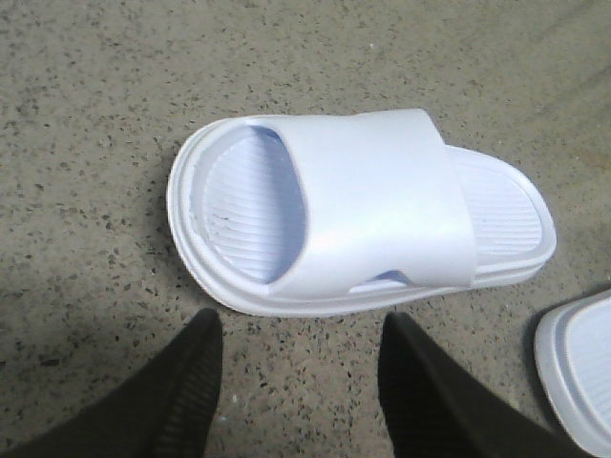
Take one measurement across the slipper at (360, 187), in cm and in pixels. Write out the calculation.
Physical size: about 9.1 cm
Edges: (357, 114), (365, 309)
Size in pixels = sqrt((365 - 357)^2 + (309 - 114)^2) = 195 px
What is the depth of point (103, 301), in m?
0.175
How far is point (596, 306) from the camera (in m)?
0.300
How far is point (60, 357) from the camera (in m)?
0.161
